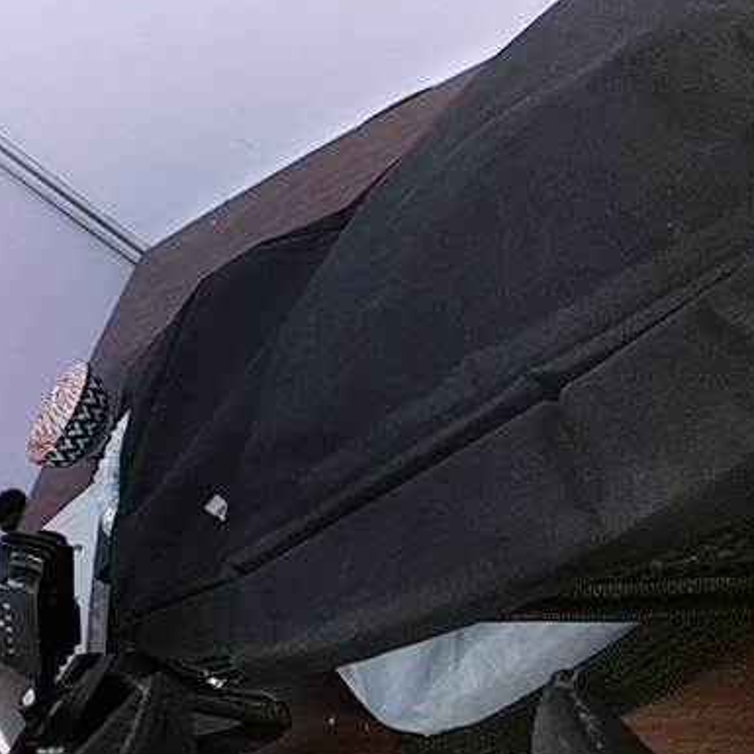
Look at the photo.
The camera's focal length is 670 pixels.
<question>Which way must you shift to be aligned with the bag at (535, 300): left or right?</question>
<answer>Easy: right.</answer>
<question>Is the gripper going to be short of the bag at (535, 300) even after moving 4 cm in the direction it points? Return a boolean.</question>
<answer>true</answer>
